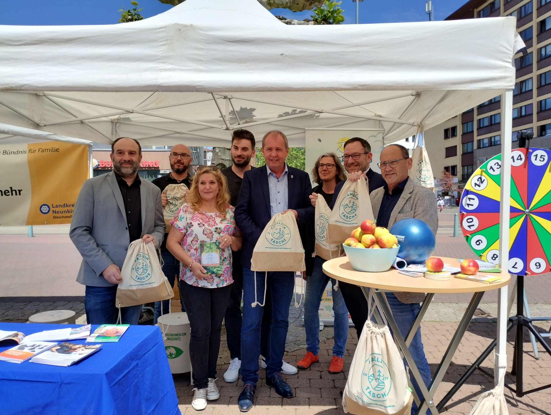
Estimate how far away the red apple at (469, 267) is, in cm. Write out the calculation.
Edges: (460, 266), (479, 266)
Physical span: about 10.1 cm
Apparent span = 479 - 460 = 19 px
Focal length: about 380 px
Depth = focal length * physical span / apparent span = 380 * 10.1 / 19 = 202.0 cm
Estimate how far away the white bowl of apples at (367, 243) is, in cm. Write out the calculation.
Edges: (343, 245), (398, 245)
Physical span: about 30.2 cm
Apparent span = 398 - 343 = 55 px
Depth = focal length * physical span / apparent span = 380 * 30.2 / 55 = 208.7 cm
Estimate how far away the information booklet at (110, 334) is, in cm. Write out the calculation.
Edges: (85, 341), (129, 325)
Physical span: about 23.6 cm
Apparent span = sqrt((129 - 85)^2 + (341 - 325)^2) = 47 px
Depth = focal length * physical span / apparent span = 380 * 23.6 / 47 = 190.8 cm
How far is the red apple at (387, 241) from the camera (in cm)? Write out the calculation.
Edges: (377, 241), (397, 241)
Physical span: about 10.6 cm
Apparent span = 397 - 377 = 20 px
Depth = focal length * physical span / apparent span = 380 * 10.6 / 20 = 201.4 cm
